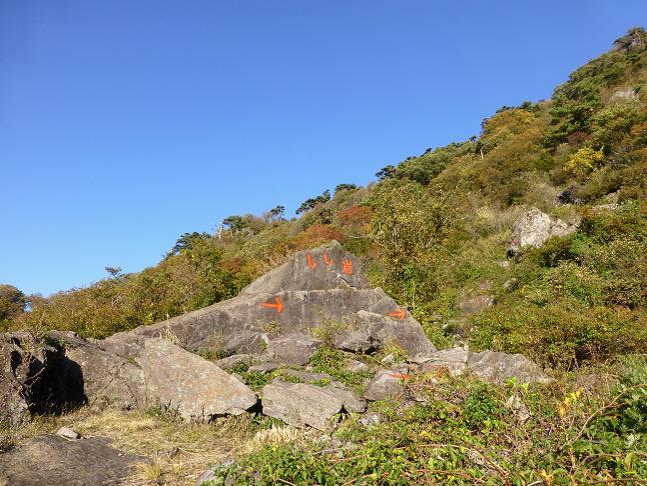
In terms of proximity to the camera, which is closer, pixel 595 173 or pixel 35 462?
pixel 35 462

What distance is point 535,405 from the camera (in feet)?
14.5

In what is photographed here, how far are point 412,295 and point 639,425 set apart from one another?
37.6 feet

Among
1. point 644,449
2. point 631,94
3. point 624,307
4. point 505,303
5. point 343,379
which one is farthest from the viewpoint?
point 631,94

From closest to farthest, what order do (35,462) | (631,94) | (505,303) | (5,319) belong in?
(35,462), (505,303), (5,319), (631,94)

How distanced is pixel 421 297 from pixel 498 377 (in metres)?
8.42

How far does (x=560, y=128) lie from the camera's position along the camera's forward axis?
3114cm

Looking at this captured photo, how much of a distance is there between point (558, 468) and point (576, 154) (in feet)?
89.3

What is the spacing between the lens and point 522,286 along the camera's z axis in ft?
55.5

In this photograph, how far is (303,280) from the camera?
585 inches

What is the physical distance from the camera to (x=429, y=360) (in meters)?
9.35

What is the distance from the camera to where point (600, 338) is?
8484mm

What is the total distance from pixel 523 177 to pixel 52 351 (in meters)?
29.0

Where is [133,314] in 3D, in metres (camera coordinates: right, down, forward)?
(-7.10, 2.66, 14.85)

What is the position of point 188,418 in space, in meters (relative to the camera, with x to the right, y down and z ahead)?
(-2.38, 3.08, 7.00)

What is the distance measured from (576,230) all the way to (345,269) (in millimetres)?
10883

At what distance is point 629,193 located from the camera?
1878cm

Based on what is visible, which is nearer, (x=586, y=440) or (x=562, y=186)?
(x=586, y=440)

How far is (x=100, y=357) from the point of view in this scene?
8.63 m

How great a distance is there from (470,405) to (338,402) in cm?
272

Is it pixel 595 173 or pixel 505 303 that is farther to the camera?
pixel 595 173

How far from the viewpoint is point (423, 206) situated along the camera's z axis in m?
19.2

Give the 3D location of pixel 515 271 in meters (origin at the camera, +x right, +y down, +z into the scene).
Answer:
(8.67, 1.28, 17.95)
